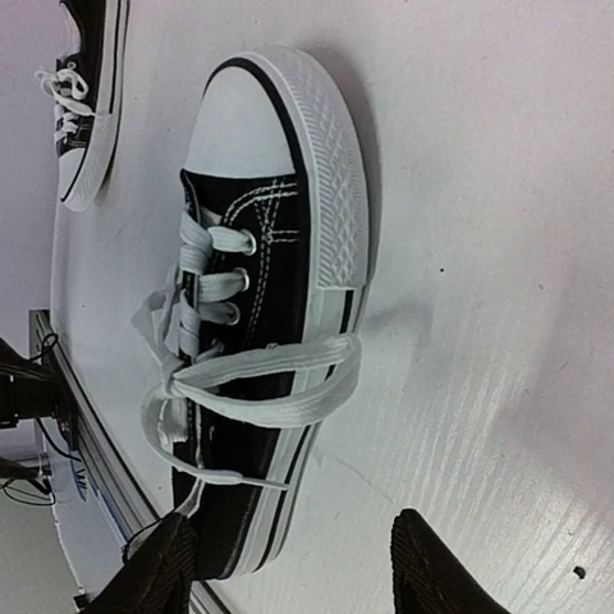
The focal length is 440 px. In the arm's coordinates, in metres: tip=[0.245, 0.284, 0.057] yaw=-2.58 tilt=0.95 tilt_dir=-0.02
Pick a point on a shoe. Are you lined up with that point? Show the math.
Shoe: at (248, 329)
Spot straight below the gripper: (439, 463)
Gap right in the image: about -0.069 m
Gap up in the image: about 0.044 m
Image right, in the arm's axes = (cos(yaw), sin(yaw)) = (cos(-2.58), sin(-2.58)) = (-0.846, -0.533)
Image up, in the arm's axes = (-sin(yaw), cos(yaw)) = (0.533, -0.846)
Move = gap right * image right + gap up * image up = -0.069 * (-0.846, -0.533) + 0.044 * (0.533, -0.846) = (0.082, 0.000) m
Goal = tip + move = (0.245, 0.284) + (0.082, 0.000) = (0.327, 0.284) m
Distance to move = sqrt(0.082^2 + 0.000^2) = 0.082 m
Lined up (within 0.02 m)? 0.082 >= 0.02, so no
